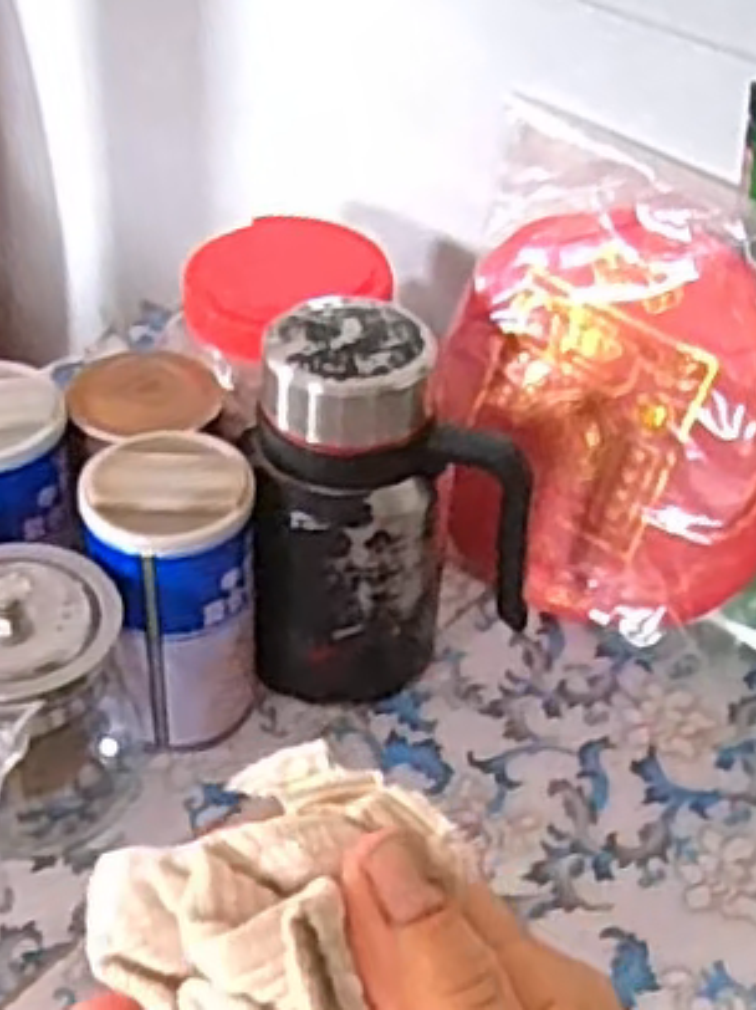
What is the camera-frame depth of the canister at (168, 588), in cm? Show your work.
Opposite edges: (166, 431), (170, 750)
Physical span across the view ≈ 12.9 cm
Span in the image = √((170 − 166)² + (750 − 431)²) = 319 px
Focal length ≈ 1410 px
Depth = focal length × physical span / span in the image = 1410 × 12.9 / 319 = 57.0 cm
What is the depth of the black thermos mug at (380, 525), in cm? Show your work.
Opposite edges: (372, 298), (372, 701)
Physical span across the view ≈ 16.8 cm
Span in the image = 701 − 298 = 403 px
Depth = focal length × physical span / span in the image = 1410 × 16.8 / 403 = 58.8 cm
